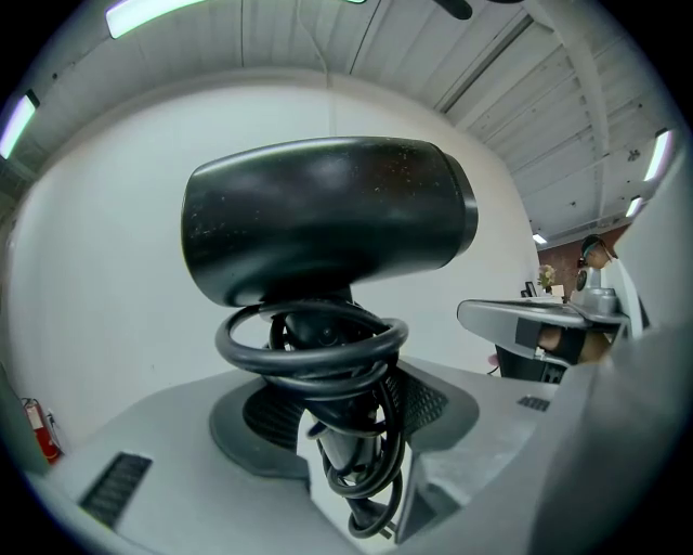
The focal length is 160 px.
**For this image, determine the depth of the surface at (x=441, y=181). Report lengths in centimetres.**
7.1 centimetres

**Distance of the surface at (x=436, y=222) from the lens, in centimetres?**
7.4 centimetres

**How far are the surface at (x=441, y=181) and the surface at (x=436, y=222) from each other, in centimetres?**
2.3 centimetres

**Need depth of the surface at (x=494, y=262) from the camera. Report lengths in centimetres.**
66.3 centimetres

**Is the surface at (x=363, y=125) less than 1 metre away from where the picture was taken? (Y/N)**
Y

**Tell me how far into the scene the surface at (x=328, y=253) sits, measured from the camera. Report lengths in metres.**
0.071 metres

